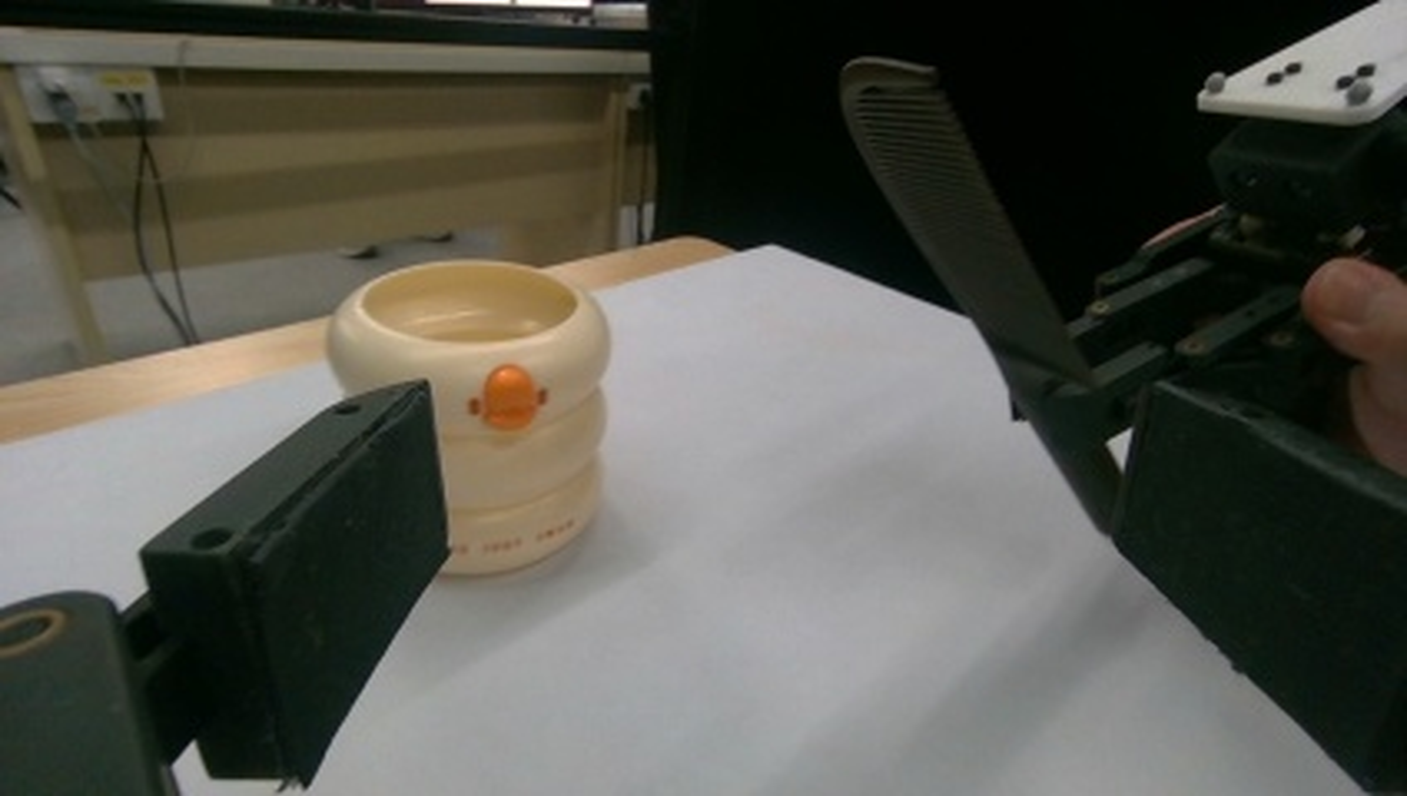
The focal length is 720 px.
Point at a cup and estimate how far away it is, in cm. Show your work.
Position in the image: (482, 326)
Endpoints: (425, 265), (575, 535)
Size in pixels = sqrt((575 - 425)^2 + (535 - 265)^2) = 309 px
Actual size: about 12.7 cm
Distance from the camera = focal length * actual size / size in pixels = 720 * 12.7 / 309 = 29.6 cm
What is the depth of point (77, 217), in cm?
122.7
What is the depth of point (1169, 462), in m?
0.088
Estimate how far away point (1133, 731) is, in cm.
25.6
